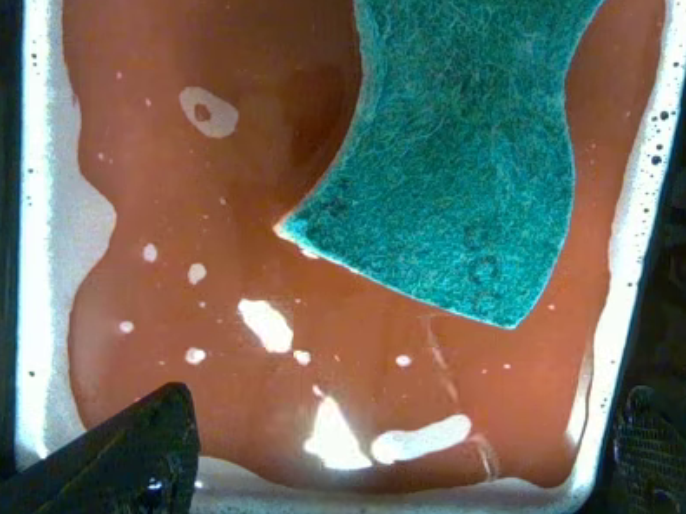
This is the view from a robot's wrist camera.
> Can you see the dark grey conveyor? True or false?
False
